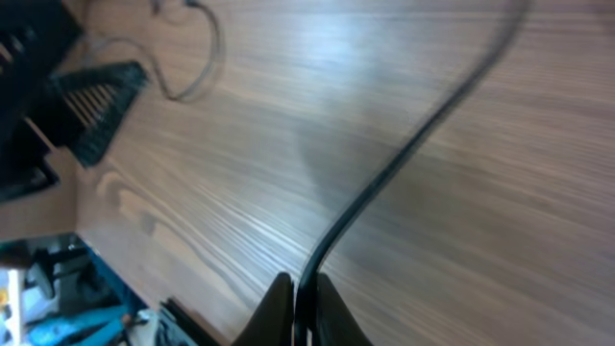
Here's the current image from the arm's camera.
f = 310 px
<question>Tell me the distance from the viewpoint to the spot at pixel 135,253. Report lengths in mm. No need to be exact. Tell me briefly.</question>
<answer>The spot at pixel 135,253 sits 579 millimeters from the camera.</answer>
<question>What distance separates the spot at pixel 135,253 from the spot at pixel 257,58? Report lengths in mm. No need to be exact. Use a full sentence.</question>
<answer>The spot at pixel 135,253 and the spot at pixel 257,58 are 445 millimeters apart.</answer>
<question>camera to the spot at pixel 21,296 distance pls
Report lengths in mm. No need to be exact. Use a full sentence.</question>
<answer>From the lens, the spot at pixel 21,296 is about 1633 millimeters away.</answer>
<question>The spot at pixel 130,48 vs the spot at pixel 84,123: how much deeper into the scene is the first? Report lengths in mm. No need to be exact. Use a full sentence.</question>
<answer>The spot at pixel 130,48 is more remote from the camera than the spot at pixel 84,123 by 310 millimeters.</answer>
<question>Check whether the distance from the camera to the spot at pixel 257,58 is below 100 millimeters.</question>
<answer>No</answer>
